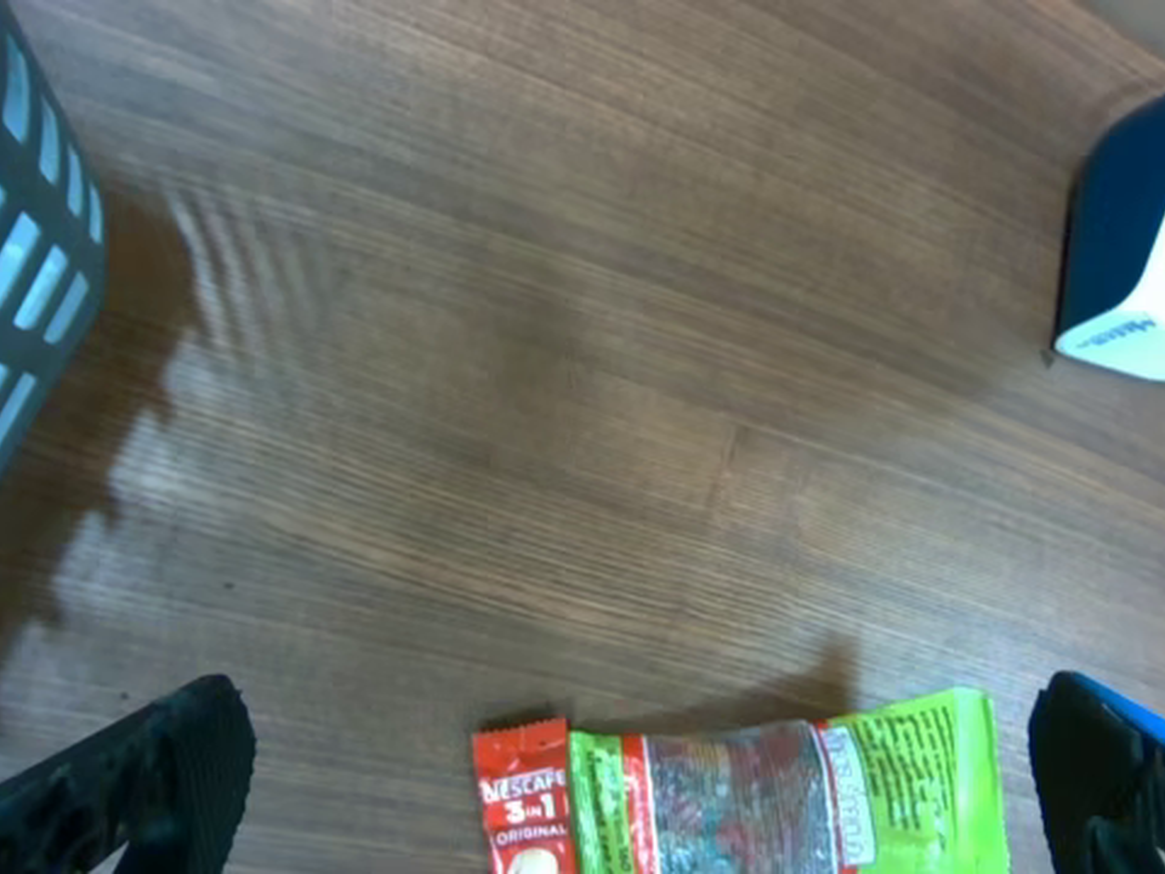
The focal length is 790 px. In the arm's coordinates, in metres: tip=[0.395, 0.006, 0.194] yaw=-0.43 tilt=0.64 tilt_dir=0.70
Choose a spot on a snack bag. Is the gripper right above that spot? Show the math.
Snack bag: pixel (855, 792)
Where the gripper would land: (475, 592)
Offset right in the image ≈ 0.134 m
Offset up in the image ≈ -0.072 m
Image right, in the arm's axes = (cos(yaw), sin(yaw)) = (cos(-0.43), sin(-0.43)) = (0.909, -0.417)
Image up, in the arm's axes = (-sin(yaw), cos(yaw)) = (0.417, 0.909)
Move = offset right · image right + offset up · image up = 0.134 · (0.909, -0.417) + (-0.072) · (0.417, 0.909) = (0.092, -0.121) m
New position = tip + move = (0.395, 0.006) + (0.092, -0.121) = (0.487, -0.115) m
Length of the move = √(0.092² + (-0.121)²) = 0.152 m
Lined up (within 0.02 m)? 0.152 ≥ 0.02, so no
